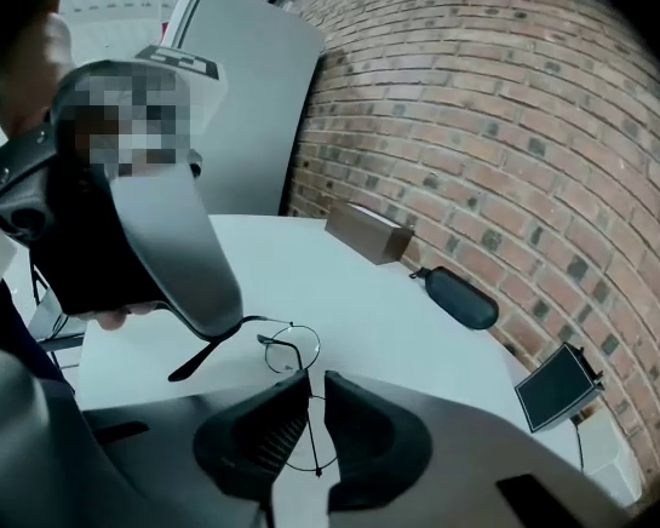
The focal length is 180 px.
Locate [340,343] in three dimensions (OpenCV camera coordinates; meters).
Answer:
(0.014, 0.095, 0.207)

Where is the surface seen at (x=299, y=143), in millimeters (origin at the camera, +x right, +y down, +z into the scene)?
(-132, -562, 769)

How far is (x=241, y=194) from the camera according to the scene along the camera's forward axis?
0.67 meters

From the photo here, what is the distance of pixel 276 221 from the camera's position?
490 millimetres

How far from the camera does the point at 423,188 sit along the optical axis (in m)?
0.43

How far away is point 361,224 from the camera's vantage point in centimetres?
43.6

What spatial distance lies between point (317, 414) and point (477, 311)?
0.33 metres

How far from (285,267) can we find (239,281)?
0.09 m

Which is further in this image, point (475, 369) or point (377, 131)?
point (377, 131)

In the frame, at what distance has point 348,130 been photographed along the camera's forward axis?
57.3 cm

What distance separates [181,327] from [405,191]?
55.2 cm

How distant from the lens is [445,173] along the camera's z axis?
1.278 ft

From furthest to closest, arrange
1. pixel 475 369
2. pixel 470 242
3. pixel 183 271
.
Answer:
pixel 470 242 > pixel 475 369 > pixel 183 271

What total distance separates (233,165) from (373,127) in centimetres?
50.0

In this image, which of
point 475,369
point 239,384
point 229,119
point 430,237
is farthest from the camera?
point 229,119

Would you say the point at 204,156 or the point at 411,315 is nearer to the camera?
the point at 411,315

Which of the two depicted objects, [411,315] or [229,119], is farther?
[229,119]

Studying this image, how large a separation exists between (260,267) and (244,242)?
89mm

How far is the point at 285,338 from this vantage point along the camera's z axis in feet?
0.62

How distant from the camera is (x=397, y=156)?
47.0cm

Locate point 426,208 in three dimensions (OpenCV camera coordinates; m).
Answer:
(0.246, -0.142, 0.436)

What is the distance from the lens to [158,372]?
0.11 m

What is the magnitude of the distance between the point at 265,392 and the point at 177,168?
0.342 feet
